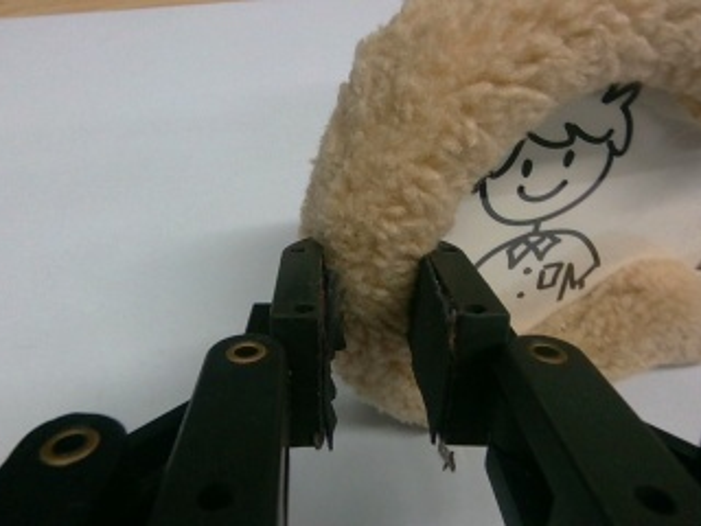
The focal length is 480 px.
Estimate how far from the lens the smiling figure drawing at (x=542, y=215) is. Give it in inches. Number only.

5.0

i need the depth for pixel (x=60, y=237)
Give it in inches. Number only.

7.4

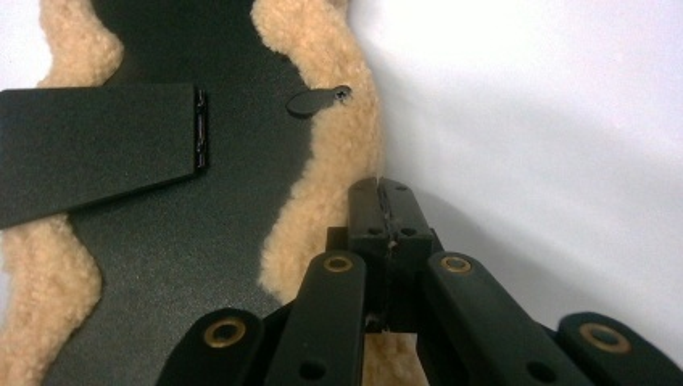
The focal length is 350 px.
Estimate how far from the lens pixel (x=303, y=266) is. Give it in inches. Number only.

4.0

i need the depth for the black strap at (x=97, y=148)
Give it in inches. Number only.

5.3

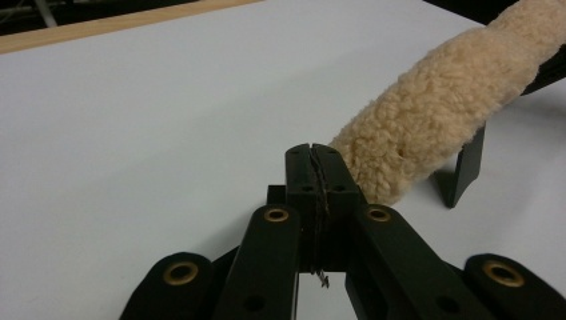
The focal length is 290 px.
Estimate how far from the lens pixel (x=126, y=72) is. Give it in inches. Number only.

11.1

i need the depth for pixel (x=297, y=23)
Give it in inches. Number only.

15.8

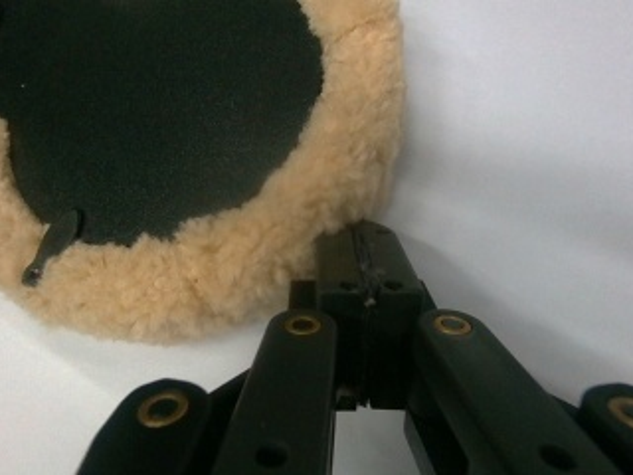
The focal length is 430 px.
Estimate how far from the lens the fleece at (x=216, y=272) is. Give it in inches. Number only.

3.7

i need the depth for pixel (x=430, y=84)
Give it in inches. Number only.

5.3

